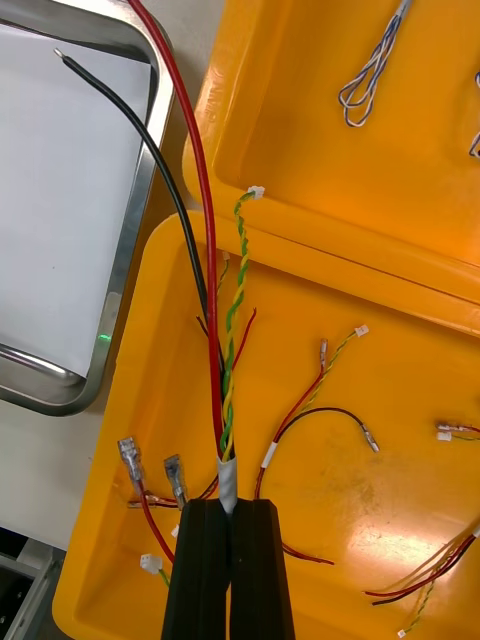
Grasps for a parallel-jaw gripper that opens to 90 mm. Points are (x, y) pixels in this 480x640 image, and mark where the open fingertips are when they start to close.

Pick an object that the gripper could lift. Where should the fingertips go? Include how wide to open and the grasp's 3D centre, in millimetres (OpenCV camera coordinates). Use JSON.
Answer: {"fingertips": [[92, 127], [136, 66]], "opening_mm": 44, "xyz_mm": [-71, -134, 237]}

